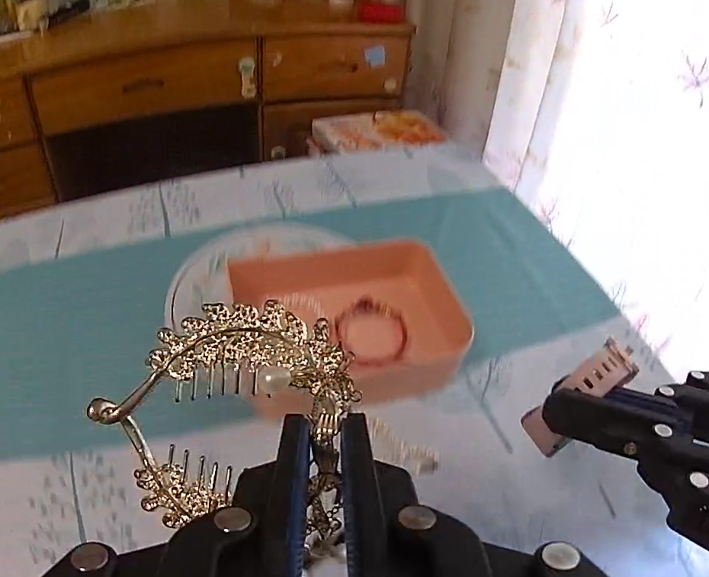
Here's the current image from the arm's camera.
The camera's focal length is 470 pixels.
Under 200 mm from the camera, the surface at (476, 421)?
Nope
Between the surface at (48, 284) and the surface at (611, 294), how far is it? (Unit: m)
Around 0.71 m
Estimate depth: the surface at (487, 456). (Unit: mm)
Around 326 mm
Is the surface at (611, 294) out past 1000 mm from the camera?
Nope
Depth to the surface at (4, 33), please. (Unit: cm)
Around 88 cm
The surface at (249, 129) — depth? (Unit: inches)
Around 40 in
